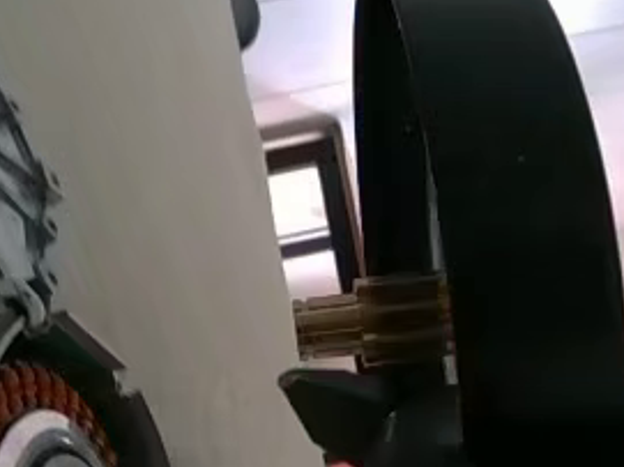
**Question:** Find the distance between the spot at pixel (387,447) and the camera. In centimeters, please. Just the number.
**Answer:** 7.7

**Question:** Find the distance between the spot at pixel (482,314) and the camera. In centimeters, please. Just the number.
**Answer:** 7.6

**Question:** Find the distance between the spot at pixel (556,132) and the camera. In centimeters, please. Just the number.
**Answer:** 8.2

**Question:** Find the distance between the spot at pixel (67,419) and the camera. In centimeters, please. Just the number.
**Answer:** 18.4

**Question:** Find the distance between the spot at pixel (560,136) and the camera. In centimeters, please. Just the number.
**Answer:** 8.2

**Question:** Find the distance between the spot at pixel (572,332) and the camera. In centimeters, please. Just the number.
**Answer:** 7.6

